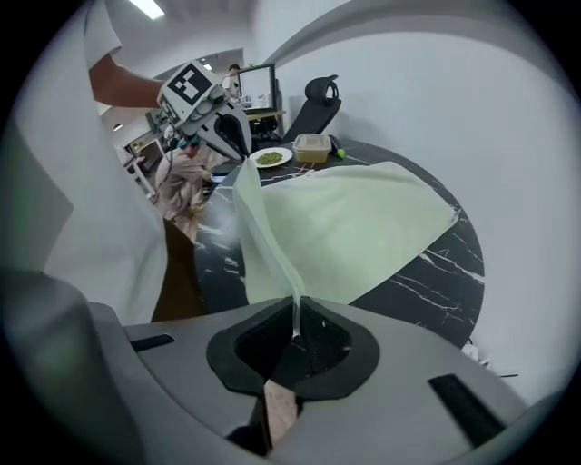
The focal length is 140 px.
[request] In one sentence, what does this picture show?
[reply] Two grippers hold a pale green cloth over a dark round table with white marble-like veins.
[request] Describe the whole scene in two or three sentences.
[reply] A wide-angle view from a gripper shows a light green cloth being held above a black marbled table, with a second gripper holding it on the far side. A white plate of green food and a lidded container sit at the back of the table. Behind are white walls, a black chair, a monitor and some people in a room.
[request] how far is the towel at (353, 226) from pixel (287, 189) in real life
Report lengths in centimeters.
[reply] 17.5 cm
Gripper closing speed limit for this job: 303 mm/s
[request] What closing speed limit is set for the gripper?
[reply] The gripper's closing speed limit is 303 mm/s.
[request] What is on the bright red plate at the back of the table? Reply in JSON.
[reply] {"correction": "The plate is white, not red", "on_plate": "something green that looks like food"}
